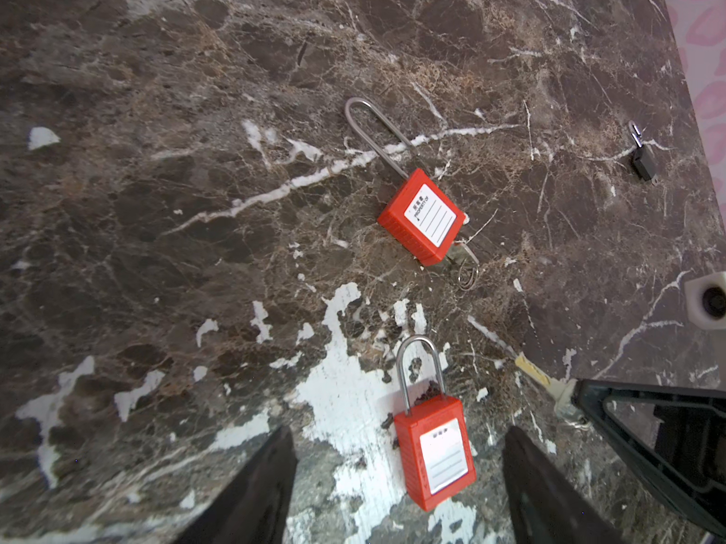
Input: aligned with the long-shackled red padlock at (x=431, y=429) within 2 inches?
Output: no
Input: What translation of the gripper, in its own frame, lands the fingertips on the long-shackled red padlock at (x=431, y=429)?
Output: right 0.8 inches, down 2.7 inches, forward 2.3 inches
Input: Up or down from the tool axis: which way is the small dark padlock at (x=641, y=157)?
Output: up
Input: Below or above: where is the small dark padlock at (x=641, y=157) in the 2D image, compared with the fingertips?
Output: above
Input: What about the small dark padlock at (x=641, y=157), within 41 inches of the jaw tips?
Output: yes
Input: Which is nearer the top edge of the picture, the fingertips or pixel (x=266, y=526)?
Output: the fingertips
